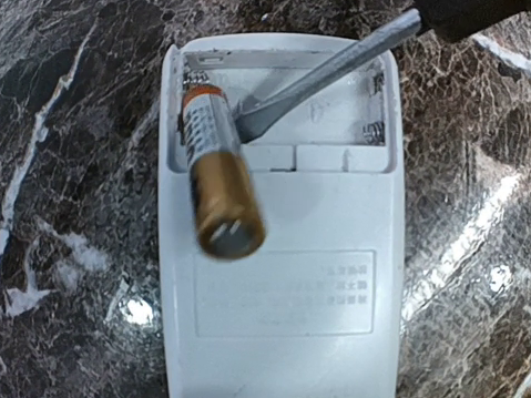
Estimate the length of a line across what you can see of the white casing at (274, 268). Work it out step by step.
True span ≈ 5.1 cm
Edges: (161, 268), (401, 268)
Span in the image = 401 − 161 = 240 px
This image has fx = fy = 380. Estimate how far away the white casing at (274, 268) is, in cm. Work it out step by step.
Depth = focal length × true span / span in the image = 380 × 5.1 / 240 = 8.1 cm
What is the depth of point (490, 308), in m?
0.095
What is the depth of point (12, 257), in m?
0.098
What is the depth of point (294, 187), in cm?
7.7
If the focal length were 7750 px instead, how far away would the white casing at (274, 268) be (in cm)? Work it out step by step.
Depth = focal length × true span / span in the image = 7750 × 5.1 / 240 = 164.7 cm
